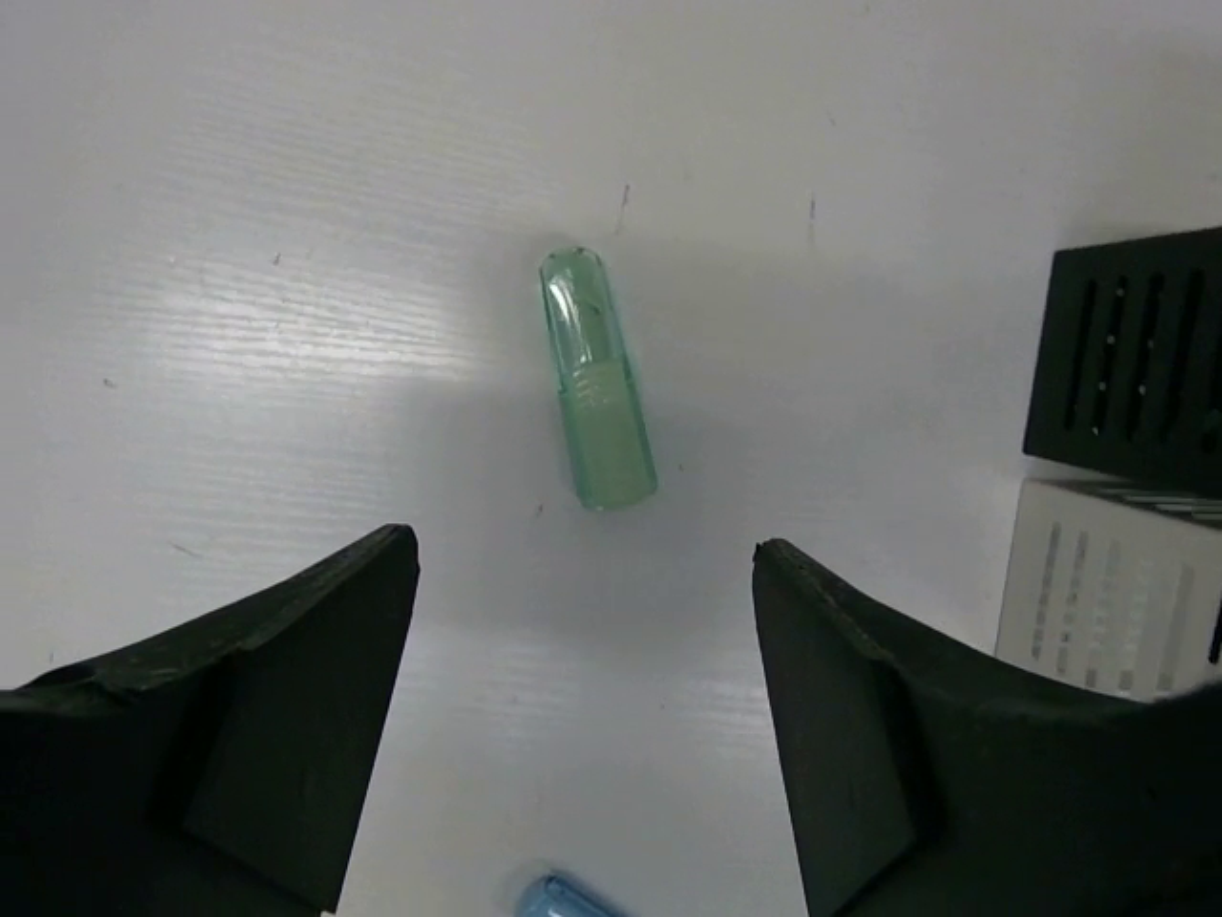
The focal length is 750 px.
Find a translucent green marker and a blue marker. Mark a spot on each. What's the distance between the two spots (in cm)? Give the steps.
Translucent green marker: pixel (600, 405), depth ≈ 24.2 cm
Blue marker: pixel (558, 889), depth ≈ 27.4 cm
Gap across the image ≈ 17.6 cm
Depth gap = 27.4 − 24.2 = 3.2 cm
Straight-line distance = √(gap across the image² + depth gap²) = √(17.6² + 3.2²) = 17.9 cm
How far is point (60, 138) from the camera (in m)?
0.220
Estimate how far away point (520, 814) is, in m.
0.275
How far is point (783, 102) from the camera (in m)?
0.245
